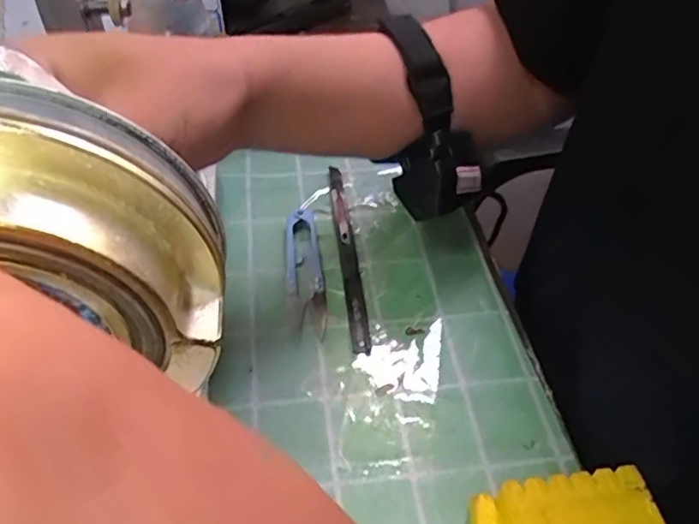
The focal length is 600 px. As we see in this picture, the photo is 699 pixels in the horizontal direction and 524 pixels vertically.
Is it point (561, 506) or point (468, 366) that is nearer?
point (561, 506)

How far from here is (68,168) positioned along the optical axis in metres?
0.156

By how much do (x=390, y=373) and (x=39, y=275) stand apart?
220mm

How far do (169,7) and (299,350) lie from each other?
0.845ft

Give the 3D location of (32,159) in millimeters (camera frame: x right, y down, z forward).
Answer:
(-81, -26, 152)

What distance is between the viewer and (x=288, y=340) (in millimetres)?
353

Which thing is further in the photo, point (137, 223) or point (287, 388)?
point (287, 388)

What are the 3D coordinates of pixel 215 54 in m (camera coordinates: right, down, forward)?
(-0.058, -0.091, 0.260)

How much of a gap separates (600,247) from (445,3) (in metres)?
0.421

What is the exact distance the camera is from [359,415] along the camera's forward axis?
1.057 ft

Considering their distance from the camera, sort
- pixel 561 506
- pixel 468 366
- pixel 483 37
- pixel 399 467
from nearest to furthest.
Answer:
pixel 561 506 < pixel 399 467 < pixel 468 366 < pixel 483 37

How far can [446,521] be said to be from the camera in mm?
285

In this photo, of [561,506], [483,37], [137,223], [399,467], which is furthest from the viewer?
[483,37]

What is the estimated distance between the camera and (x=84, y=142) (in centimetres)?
15.3

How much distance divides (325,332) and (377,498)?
0.103 metres

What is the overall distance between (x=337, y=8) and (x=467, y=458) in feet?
1.602

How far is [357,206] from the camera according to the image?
0.435 metres

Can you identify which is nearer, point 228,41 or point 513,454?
point 228,41

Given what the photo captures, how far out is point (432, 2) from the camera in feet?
2.099

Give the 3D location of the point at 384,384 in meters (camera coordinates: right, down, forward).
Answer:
(0.020, 0.069, 0.335)

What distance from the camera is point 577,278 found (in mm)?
338

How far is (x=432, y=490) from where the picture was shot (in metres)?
0.296
